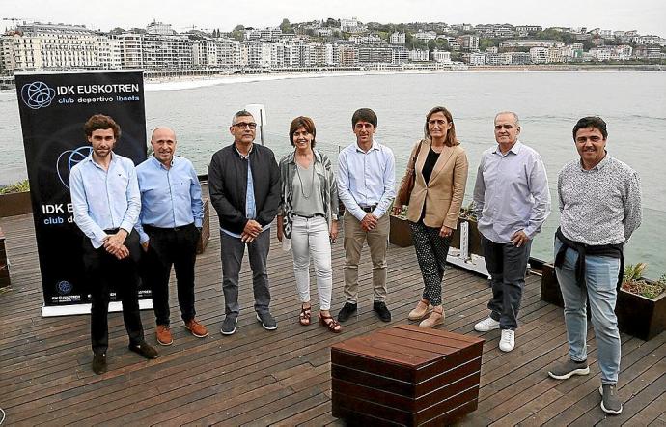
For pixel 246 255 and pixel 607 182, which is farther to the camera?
pixel 246 255

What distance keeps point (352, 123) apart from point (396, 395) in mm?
1941

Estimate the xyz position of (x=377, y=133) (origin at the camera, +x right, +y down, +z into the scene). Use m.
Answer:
(2.38, -4.22, 30.83)

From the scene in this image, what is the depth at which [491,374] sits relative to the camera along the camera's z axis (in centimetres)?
344

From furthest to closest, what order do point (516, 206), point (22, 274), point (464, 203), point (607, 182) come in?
point (464, 203), point (22, 274), point (516, 206), point (607, 182)

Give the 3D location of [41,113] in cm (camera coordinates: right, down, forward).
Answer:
(-196, -67, 390)

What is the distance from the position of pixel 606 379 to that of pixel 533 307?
4.47 ft

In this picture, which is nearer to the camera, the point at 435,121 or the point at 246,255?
the point at 435,121

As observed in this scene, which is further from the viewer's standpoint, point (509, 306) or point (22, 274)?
point (22, 274)

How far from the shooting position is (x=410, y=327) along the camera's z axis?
3193mm

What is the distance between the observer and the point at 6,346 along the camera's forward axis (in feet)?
12.4

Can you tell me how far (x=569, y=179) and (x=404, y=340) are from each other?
3.98 feet

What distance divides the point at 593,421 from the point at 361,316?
1746mm

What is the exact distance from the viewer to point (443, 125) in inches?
146

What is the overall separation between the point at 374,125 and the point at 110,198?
1.72 meters

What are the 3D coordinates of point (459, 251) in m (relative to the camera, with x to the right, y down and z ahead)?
(1.17, 0.35, 5.37)

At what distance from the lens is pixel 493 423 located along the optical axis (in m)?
2.95

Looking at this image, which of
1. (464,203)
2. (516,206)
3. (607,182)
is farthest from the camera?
(464,203)

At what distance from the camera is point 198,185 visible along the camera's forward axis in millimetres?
3674

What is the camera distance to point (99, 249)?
10.9ft

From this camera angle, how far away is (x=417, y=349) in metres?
2.86

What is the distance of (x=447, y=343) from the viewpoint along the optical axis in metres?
2.93

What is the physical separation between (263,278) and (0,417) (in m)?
1.70
